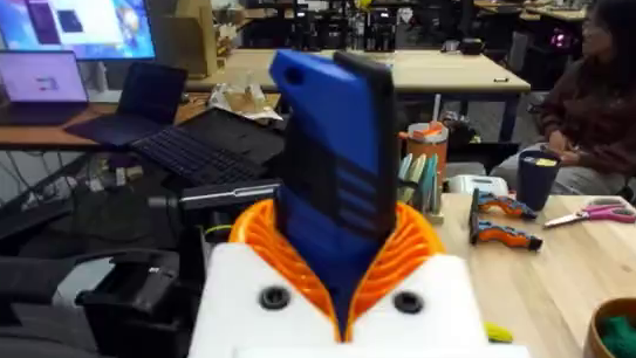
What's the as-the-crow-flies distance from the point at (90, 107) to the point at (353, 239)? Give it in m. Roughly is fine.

2.1 m

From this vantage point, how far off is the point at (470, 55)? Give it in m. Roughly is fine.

2.8 m

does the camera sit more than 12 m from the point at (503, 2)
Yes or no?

no

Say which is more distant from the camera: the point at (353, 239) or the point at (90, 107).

the point at (90, 107)

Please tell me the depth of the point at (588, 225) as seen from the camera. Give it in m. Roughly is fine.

0.8 m

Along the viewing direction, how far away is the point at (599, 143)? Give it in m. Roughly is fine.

1.6 m

